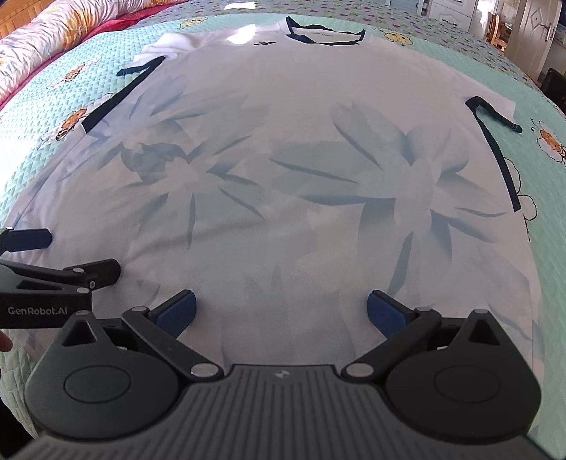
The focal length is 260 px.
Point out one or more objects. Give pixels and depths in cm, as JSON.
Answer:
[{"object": "white T-shirt", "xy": [283, 169], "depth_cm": 20.0}]

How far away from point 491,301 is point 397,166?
0.132 m

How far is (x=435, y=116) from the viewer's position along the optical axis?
9.86 inches

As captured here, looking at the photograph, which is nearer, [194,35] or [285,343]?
[285,343]

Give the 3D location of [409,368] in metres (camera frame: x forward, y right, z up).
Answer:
(0.053, 0.031, -0.033)

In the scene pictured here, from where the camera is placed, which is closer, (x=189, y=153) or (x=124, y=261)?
(x=124, y=261)

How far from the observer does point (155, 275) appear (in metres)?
0.153

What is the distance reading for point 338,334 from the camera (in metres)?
0.134

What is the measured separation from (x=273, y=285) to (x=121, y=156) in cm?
20.0

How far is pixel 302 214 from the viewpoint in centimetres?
17.7

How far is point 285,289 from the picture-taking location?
149 mm

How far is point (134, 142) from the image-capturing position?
0.751ft

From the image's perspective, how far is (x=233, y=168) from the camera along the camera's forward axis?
20.2 cm

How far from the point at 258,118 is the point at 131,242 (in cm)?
16.4

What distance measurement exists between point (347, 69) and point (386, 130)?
0.509 feet

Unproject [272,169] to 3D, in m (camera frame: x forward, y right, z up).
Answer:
(0.200, -0.009, 0.049)

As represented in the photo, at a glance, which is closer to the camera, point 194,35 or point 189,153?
point 189,153

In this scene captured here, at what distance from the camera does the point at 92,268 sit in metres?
0.134
